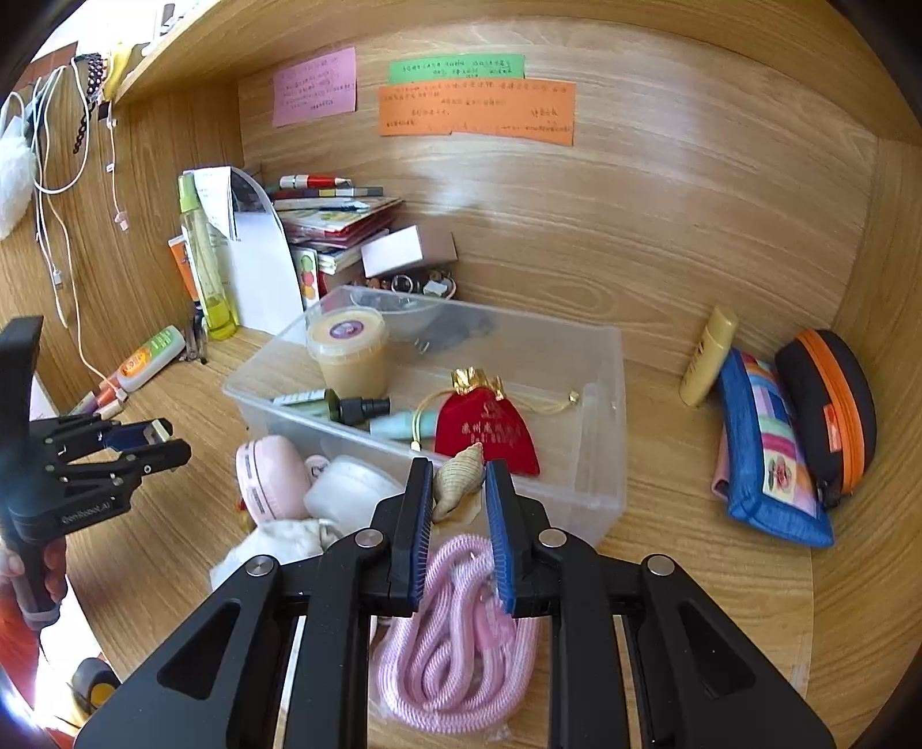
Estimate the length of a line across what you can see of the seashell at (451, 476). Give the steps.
True span ~ 1.4 cm
Endpoints: (442, 465), (467, 495)
Apparent span = sqrt((467 - 442)**2 + (495 - 465)**2) = 39 px
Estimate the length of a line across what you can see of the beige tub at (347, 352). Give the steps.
True span ~ 6.2 cm
Endpoints: (308, 352), (387, 352)
Apparent span = 387 - 308 = 79 px
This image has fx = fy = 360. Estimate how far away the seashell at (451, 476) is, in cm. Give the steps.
Distance = focal length * true span / apparent span = 360 * 1.4 / 39 = 12.9 cm
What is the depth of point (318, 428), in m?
0.18
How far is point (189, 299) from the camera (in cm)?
40.0
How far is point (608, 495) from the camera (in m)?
0.16
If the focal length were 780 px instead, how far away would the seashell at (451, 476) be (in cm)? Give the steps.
Distance = focal length * true span / apparent span = 780 * 1.4 / 39 = 28.0 cm
